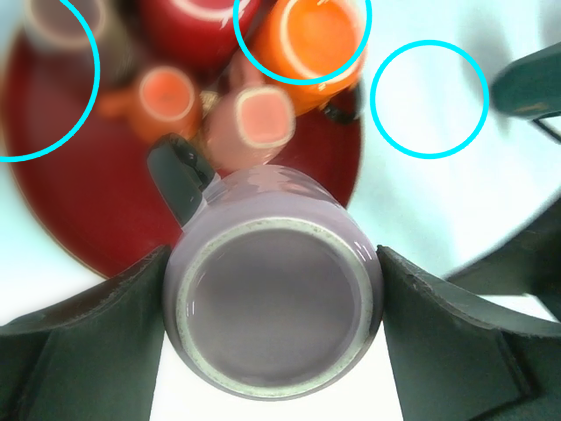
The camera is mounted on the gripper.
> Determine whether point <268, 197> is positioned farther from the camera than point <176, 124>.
No
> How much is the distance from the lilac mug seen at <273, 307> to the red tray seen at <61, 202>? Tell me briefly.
I get 23.8 cm.
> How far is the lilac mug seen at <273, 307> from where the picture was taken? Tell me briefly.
Its depth is about 11.7 cm.
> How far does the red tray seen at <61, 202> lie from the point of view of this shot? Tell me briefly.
27.4 cm from the camera.
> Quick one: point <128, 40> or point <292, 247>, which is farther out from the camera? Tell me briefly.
Point <128, 40>, it's more distant.
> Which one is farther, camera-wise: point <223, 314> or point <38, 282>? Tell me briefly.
Point <38, 282> is deeper.
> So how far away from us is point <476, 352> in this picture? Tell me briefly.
6.9 cm.
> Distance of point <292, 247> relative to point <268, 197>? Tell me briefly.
It comes to 1.8 cm.
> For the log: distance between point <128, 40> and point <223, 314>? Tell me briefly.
~21.4 cm
